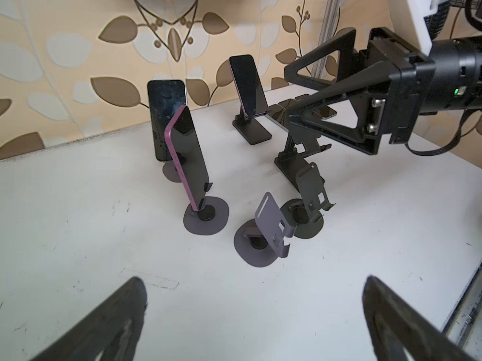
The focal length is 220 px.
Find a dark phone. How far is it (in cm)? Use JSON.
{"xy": [248, 85], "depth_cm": 55.7}
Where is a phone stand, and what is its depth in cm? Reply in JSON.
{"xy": [309, 216], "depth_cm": 36.2}
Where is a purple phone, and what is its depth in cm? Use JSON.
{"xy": [181, 137], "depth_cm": 28.9}
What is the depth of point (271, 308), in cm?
31.2
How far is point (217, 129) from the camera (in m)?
0.625
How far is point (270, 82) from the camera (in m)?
0.859
